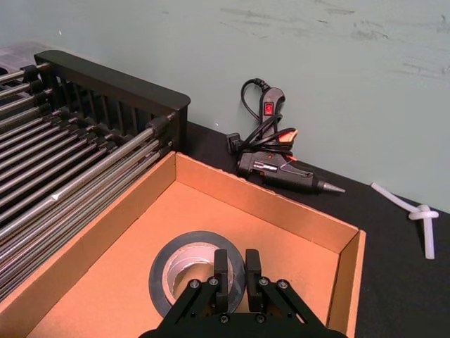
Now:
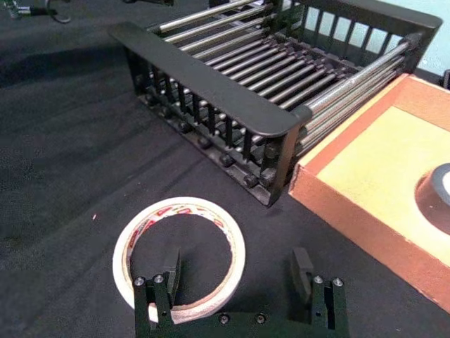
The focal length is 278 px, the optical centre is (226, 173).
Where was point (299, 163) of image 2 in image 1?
out of view
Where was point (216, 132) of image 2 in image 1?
out of view
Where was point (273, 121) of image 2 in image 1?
out of view
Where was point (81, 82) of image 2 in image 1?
out of view
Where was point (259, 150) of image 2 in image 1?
out of view
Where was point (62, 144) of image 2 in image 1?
out of view
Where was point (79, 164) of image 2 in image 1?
out of view
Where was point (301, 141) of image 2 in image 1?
out of view
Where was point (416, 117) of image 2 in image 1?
[198, 191]
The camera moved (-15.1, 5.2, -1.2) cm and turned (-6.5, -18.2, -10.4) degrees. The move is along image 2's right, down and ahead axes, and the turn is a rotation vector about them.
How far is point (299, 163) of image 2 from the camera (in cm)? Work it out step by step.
In image 1: out of view, so can't triangulate
Estimated depth ≈ 21.3 cm
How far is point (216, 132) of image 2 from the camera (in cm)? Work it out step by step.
In image 1: out of view, so can't triangulate
Estimated depth ≈ 27.2 cm
